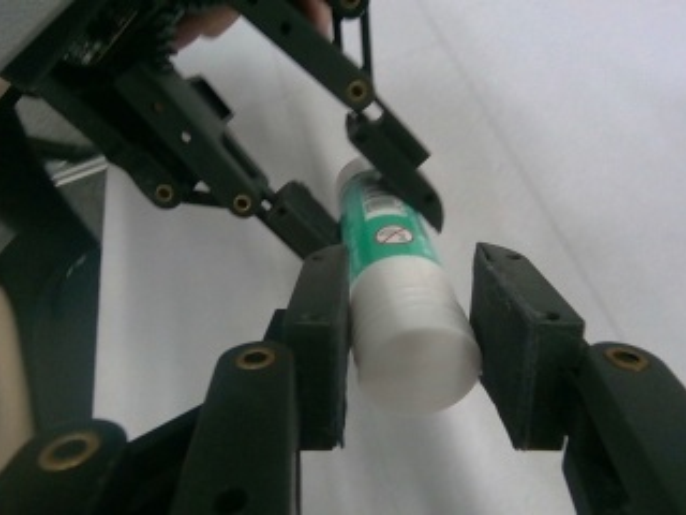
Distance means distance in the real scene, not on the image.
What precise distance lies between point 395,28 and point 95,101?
19.7 centimetres

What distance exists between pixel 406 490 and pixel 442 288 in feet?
0.318

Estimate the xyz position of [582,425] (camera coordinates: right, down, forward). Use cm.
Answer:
(3.4, 2.4, 6.5)

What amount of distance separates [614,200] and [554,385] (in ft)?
0.480

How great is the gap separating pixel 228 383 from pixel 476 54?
0.778 feet

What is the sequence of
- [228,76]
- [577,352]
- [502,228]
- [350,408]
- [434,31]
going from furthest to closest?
[228,76] > [434,31] > [502,228] > [350,408] > [577,352]

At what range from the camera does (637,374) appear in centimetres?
6.1

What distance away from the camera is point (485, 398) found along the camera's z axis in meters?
0.159

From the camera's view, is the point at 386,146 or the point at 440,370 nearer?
the point at 440,370

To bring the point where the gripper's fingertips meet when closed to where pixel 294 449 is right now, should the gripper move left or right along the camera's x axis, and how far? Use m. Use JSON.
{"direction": "left", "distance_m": 0.021}

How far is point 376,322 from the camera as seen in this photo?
0.079m

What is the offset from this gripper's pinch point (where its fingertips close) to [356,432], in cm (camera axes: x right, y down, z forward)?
(-1.0, 5.5, 5.2)

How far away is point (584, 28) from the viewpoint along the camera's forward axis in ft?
0.770

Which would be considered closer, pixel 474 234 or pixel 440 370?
pixel 440 370

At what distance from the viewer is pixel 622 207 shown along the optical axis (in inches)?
7.11

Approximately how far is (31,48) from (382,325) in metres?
0.105

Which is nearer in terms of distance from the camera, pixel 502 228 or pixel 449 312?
pixel 449 312

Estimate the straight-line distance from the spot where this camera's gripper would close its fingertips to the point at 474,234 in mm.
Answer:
90

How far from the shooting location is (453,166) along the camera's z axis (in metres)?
0.211

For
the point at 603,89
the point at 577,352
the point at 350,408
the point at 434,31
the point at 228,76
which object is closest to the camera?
the point at 577,352

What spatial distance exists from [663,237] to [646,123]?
0.059 meters

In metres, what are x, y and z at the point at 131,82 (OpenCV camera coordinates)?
(-0.053, -0.044, 0.119)

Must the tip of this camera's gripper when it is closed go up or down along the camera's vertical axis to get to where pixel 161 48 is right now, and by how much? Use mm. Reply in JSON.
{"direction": "up", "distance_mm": 61}

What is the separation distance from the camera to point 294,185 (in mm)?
147

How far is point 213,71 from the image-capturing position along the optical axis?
11.32 inches

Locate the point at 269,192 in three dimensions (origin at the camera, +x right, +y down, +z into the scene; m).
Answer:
(-0.022, -0.019, 0.140)

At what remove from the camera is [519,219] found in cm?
18.9
